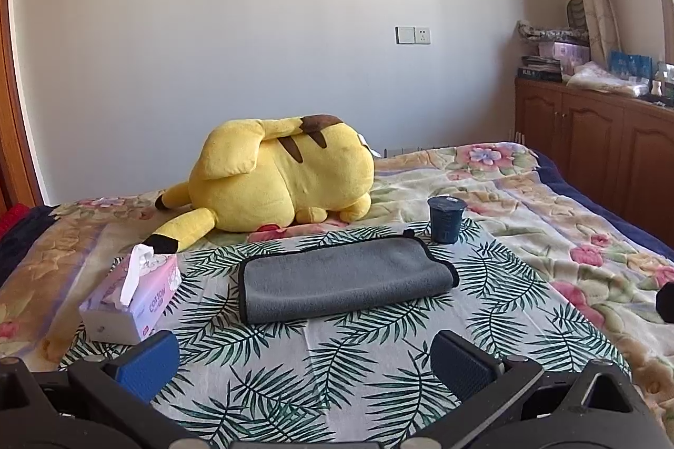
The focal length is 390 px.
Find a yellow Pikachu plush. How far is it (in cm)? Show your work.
Position in the image: (278, 182)
Edge pixels: (246, 118), (265, 229)
Size in pixels = √((265 - 246)² + (229 - 118)²) = 113 px
Actual size ≈ 22.6 cm
Depth = focal length × actual size / size in pixels = 390 × 22.6 / 113 = 78.0 cm
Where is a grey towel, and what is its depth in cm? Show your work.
Position in the image: (346, 282)
Edge pixels: (238, 295), (442, 260)
Size in pixels = √((442 - 238)² + (295 - 260)²) = 207 px
Actual size ≈ 29.6 cm
Depth = focal length × actual size / size in pixels = 390 × 29.6 / 207 = 55.8 cm
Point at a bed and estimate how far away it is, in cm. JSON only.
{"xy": [567, 226], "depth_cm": 69.0}
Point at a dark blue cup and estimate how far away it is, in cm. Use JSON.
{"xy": [446, 221], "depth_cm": 61.3}
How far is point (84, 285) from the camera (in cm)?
60.1
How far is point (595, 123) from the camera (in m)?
1.208
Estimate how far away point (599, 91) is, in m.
1.148
